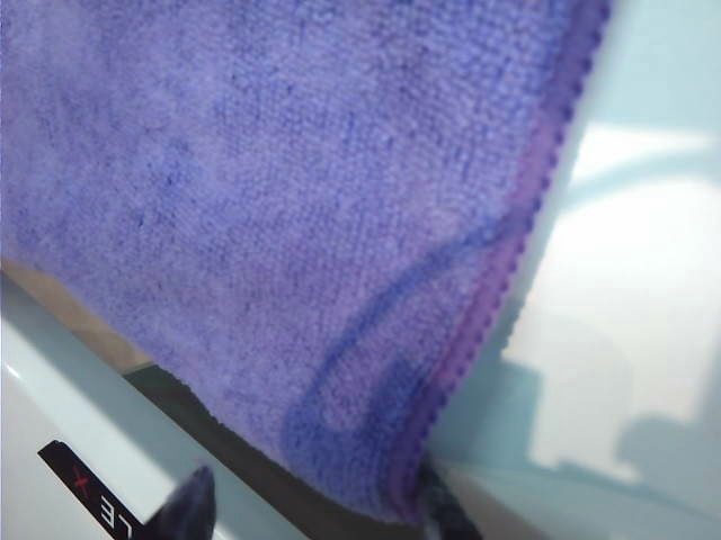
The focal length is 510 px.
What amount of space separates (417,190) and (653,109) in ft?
0.124

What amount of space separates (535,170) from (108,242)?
0.395 ft

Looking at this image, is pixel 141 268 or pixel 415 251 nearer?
pixel 415 251

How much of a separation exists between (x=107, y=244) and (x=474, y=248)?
0.361ft

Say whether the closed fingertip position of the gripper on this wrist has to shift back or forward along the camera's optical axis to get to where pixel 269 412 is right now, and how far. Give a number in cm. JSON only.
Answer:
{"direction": "forward", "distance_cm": 3.3}

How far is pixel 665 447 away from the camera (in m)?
0.081

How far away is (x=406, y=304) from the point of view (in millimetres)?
99

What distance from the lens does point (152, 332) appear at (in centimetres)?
15.4

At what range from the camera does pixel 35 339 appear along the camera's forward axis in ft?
0.854

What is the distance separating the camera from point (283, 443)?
0.125 meters

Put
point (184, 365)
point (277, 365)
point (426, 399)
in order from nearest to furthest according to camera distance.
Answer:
point (426, 399), point (277, 365), point (184, 365)

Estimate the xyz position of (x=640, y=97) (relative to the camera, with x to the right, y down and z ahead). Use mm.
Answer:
(38, -24, 71)

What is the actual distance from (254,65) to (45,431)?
0.750ft

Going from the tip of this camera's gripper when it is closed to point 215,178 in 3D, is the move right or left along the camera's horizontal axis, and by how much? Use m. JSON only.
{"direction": "left", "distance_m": 0.027}

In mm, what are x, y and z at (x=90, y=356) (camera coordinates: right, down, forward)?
(-139, 44, 259)

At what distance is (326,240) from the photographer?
4.14 inches

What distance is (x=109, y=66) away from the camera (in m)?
0.137

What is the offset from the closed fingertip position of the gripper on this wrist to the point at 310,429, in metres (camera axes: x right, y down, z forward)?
(-0.004, 0.000, 0.024)

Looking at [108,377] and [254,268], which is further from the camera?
[108,377]

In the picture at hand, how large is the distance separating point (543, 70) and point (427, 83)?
0.061 feet

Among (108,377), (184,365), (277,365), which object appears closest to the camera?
(277,365)

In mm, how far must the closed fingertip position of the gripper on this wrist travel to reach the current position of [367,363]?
22

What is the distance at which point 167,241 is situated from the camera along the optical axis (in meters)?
0.132

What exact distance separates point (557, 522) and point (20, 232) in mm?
185

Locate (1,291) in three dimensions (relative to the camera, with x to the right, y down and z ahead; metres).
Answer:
(-0.200, 0.013, 0.281)

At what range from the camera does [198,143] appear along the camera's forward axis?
0.123 meters
